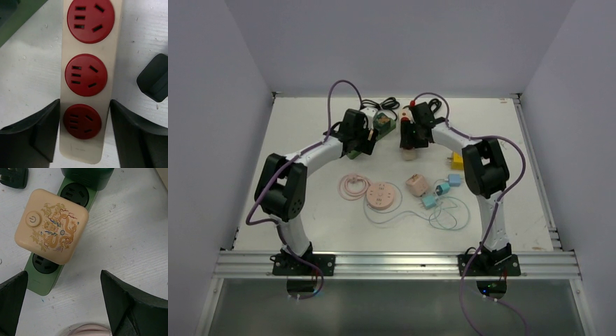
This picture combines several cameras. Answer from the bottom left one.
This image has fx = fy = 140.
1 inch forward along the gripper axis — would that still leave it short of the dark green adapter near 86,171? (Y/N)
Y
how far sideways is the dark green adapter near 86,171 from the tool tip
Lining my fingers up with the dark green adapter near 86,171 takes a sideways move of 0.9 inches right.
Which way is the cream square plug near 51,230 from the fingertips, left or right, and how far?
With respect to the gripper tips, the lateral displacement of the cream square plug near 51,230 is 0.4 inches left.
How much do the fingers need to go left or right to get in line with the green socket strip near 42,277?
Taken left-right from the claw, the green socket strip near 42,277 is located 1.3 inches left.
